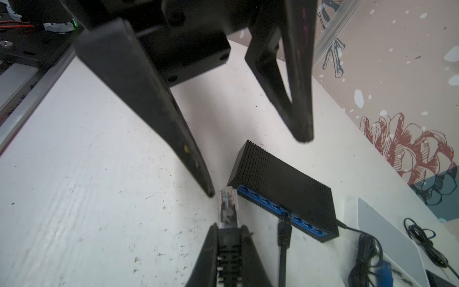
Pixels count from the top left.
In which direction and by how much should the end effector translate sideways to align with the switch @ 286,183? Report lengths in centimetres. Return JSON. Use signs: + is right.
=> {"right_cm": 7.7}
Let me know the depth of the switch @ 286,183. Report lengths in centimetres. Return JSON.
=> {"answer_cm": 20.8}
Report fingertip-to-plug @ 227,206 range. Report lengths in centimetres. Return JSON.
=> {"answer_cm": 1.5}
